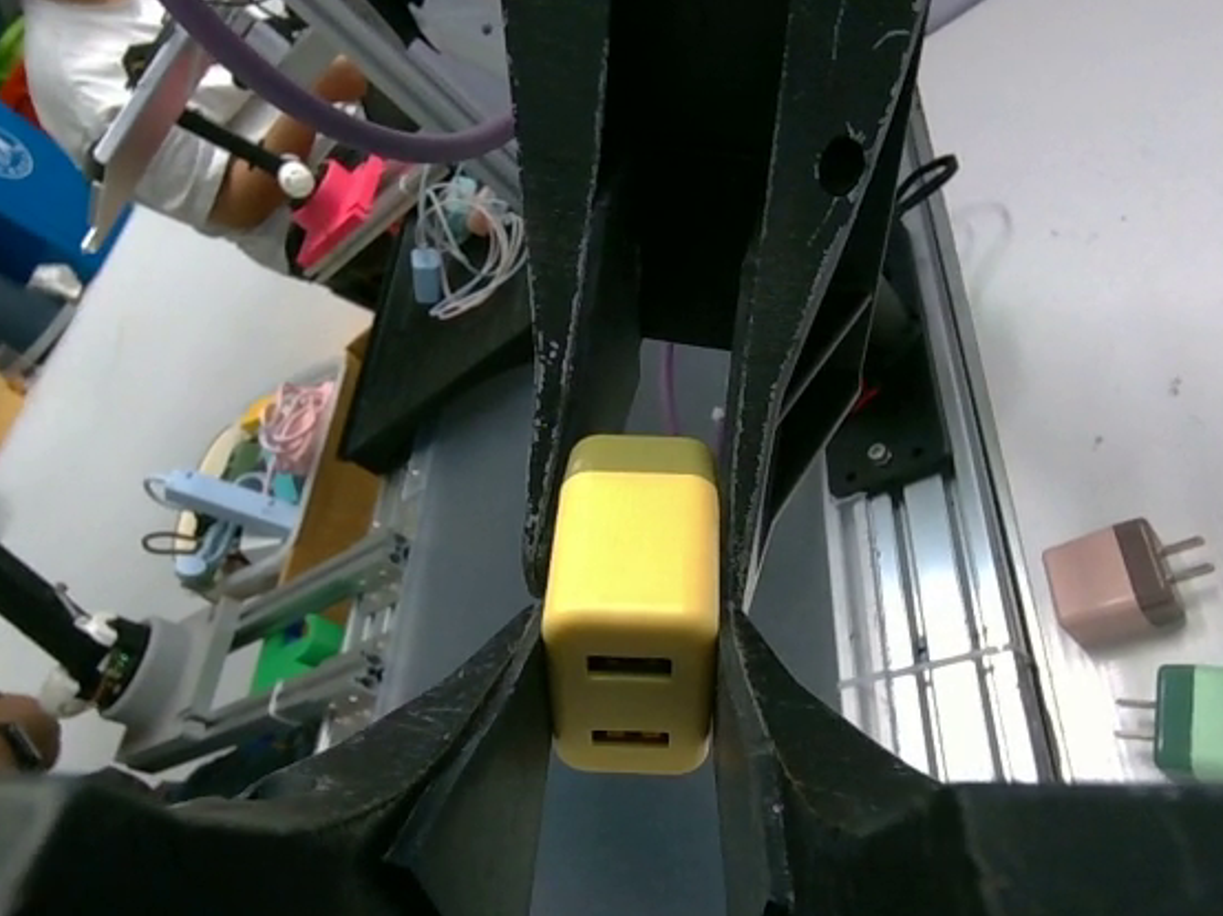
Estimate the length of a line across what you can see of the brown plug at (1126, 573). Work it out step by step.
Physical size ~ 4.9 cm
Edge pixels: (1109, 525), (1150, 637)
Apparent size = sqrt((1150 - 1109)**2 + (637 - 525)**2) = 119 px
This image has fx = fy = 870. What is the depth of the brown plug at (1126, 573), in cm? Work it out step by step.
Depth = focal length * physical size / apparent size = 870 * 4.9 / 119 = 35.8 cm
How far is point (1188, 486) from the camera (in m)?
0.378
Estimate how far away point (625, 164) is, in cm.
14.9
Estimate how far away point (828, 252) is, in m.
0.141
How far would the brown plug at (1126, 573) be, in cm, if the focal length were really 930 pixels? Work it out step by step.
Depth = focal length * physical size / apparent size = 930 * 4.9 / 119 = 38.3 cm
